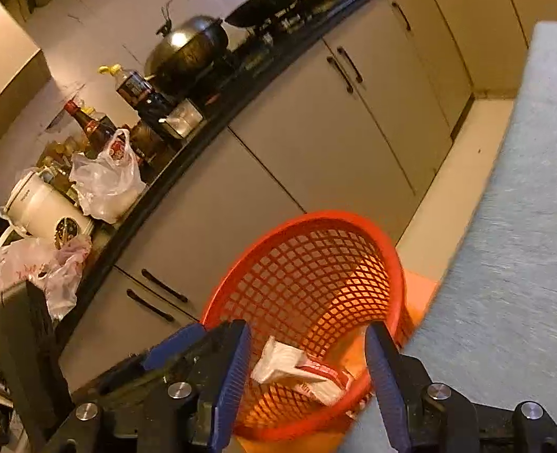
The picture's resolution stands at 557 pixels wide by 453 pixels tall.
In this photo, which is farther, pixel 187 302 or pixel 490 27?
pixel 490 27

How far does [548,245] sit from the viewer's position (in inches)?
5.57

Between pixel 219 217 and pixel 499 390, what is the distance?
2.188ft

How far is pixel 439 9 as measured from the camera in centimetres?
106.2

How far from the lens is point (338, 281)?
34.9cm

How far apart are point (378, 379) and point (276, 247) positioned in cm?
24.4

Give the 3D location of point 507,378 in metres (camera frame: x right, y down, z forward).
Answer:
(0.113, 0.075, 0.118)

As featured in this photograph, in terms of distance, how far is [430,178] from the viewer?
119.1cm

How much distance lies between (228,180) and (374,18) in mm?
746

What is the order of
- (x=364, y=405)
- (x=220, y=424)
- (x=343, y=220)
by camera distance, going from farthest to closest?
(x=343, y=220) > (x=364, y=405) > (x=220, y=424)

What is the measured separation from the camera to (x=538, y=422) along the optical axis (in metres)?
0.048

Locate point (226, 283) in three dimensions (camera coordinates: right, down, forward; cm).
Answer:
(-5.5, 5.9, 32.7)

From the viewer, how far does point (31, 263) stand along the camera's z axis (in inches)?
23.15

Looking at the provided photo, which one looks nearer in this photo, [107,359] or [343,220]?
[343,220]

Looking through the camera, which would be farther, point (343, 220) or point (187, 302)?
point (187, 302)

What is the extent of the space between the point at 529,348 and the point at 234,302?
276 mm

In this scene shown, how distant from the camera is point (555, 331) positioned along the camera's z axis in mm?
113

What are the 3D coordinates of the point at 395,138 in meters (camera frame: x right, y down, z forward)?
(0.394, -0.305, 1.022)

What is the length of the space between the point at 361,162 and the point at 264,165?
342 millimetres

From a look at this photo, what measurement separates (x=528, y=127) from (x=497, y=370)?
201 millimetres

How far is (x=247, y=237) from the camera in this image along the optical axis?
2.549 feet

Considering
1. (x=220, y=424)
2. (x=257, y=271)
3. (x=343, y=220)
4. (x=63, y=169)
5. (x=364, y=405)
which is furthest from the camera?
(x=63, y=169)

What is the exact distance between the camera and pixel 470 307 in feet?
0.511
